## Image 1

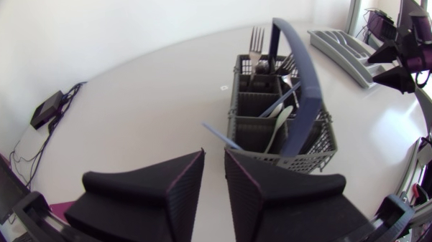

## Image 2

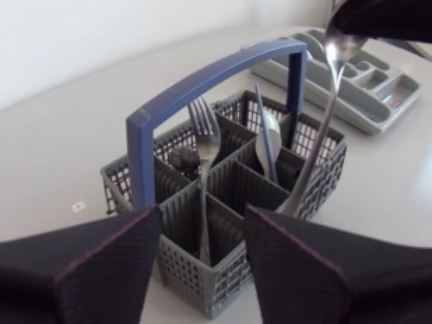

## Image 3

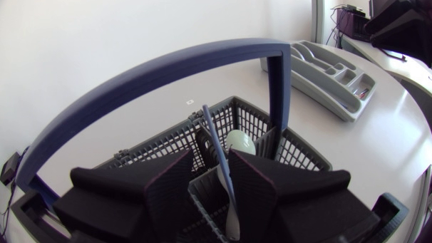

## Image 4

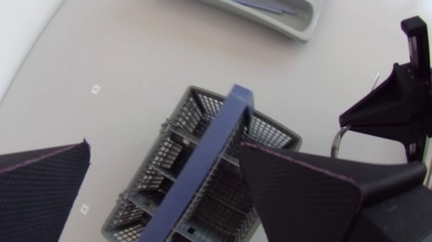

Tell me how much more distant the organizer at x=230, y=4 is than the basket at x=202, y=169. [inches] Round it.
9
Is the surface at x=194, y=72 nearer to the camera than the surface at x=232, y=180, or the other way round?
surface at x=232, y=180
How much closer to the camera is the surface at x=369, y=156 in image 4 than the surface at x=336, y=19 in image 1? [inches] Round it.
19
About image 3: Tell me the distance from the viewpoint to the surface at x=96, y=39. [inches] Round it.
16
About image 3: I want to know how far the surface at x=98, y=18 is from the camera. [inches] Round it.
14
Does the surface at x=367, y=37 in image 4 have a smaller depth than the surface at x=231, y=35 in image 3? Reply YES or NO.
YES
